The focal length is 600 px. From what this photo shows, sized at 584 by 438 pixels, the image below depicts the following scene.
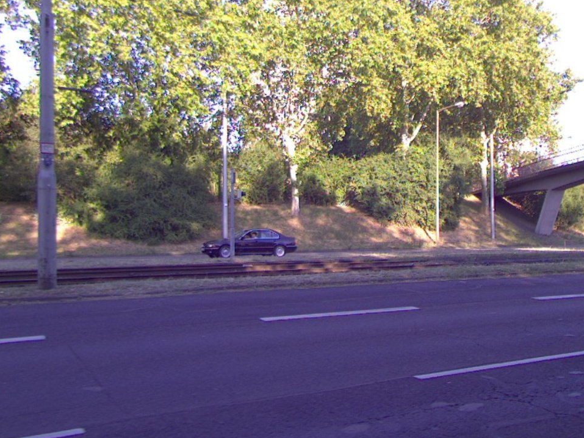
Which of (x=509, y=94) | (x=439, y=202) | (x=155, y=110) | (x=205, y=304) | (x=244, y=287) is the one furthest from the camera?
(x=509, y=94)

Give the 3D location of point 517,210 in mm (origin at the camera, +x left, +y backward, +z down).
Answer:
(-22342, -57728, -851)

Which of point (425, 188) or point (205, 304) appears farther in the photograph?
point (425, 188)

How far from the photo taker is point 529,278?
13.3m

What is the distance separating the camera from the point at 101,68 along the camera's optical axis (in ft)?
146

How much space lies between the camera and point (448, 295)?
10511 mm

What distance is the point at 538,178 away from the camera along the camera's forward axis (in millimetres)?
52020

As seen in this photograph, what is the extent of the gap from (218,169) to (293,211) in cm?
678

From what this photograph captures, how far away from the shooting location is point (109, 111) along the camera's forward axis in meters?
43.3

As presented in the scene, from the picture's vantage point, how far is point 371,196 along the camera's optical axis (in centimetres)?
4661

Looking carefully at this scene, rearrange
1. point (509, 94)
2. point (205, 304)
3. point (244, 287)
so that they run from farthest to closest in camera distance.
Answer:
point (509, 94) → point (244, 287) → point (205, 304)

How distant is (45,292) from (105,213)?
1073 inches

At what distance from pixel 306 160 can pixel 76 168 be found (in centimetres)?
1903

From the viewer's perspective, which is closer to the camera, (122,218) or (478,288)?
(478,288)

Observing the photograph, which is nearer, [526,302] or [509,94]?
[526,302]

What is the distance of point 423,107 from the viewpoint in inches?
2169

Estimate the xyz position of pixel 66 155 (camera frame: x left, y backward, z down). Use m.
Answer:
(13.16, -36.80, -3.60)

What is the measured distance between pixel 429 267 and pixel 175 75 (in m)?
23.3

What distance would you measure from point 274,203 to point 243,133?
23.2ft

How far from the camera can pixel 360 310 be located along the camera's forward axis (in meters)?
8.82

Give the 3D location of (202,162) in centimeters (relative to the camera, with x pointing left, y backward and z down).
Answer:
(596, -4141, -368)

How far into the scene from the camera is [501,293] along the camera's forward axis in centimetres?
1082

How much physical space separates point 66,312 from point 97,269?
5.92 m
